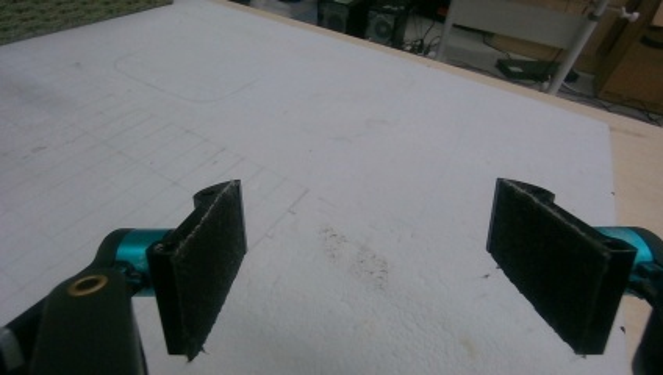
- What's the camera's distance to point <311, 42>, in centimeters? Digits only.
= 43.4
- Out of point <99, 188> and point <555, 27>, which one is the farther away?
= point <555, 27>
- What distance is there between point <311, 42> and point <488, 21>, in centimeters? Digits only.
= 158.4
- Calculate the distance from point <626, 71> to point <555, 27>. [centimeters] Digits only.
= 56.3
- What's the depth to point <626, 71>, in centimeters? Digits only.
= 176.3
